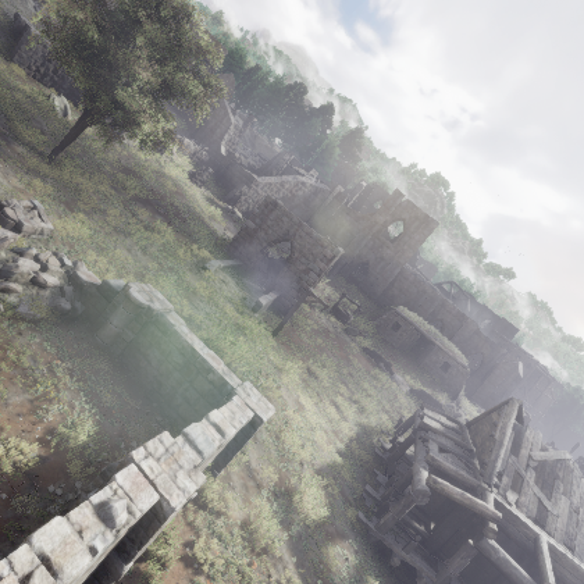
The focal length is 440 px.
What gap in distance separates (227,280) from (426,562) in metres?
15.2

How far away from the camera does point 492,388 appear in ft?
154

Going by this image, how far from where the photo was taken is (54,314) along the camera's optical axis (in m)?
13.5

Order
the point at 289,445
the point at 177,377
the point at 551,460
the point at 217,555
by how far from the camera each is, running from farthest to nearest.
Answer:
the point at 551,460 → the point at 289,445 → the point at 177,377 → the point at 217,555

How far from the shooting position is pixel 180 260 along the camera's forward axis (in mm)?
22214

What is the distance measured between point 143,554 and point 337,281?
37.3 metres

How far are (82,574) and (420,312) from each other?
144 ft

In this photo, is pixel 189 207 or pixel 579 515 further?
pixel 189 207

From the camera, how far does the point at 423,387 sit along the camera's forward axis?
37.2 meters

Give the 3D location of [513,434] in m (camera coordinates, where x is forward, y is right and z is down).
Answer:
(20.24, 9.93, 6.24)

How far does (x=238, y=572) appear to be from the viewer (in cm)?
1174

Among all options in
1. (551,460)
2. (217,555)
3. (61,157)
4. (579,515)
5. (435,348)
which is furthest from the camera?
(435,348)

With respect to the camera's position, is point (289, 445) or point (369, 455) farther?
point (369, 455)

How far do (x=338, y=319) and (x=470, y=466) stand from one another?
19.6 m

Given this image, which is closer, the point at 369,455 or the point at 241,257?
the point at 369,455

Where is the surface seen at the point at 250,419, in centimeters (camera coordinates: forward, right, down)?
(1305, -113, 352)

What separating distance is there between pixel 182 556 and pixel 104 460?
284 cm

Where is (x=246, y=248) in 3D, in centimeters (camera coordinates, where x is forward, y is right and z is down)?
(2911, -292, -301)

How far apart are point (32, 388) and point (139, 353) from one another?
3.53m

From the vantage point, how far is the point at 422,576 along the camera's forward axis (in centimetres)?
1563

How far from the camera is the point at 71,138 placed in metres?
20.6

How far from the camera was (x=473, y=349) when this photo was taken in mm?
47295

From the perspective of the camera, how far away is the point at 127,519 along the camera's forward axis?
7441mm
